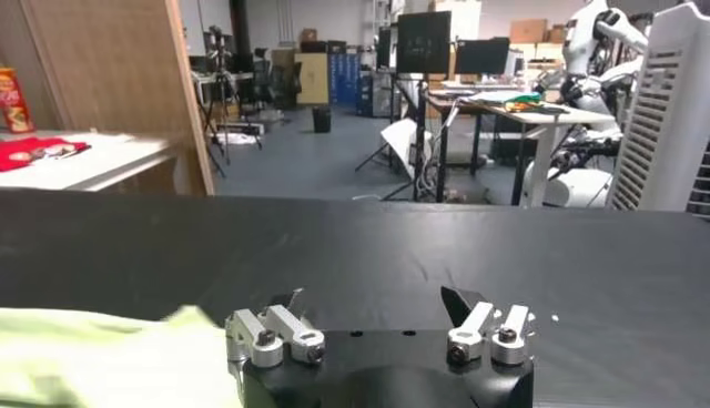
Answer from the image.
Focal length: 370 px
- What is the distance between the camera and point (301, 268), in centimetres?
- around 43.1 centimetres
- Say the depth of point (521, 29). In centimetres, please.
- around 615.6 centimetres
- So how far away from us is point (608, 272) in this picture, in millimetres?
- around 412 millimetres
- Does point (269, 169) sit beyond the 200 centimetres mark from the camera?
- yes
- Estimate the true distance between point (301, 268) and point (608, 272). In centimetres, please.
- around 35.3 centimetres
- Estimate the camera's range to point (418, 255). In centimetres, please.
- around 45.3 centimetres
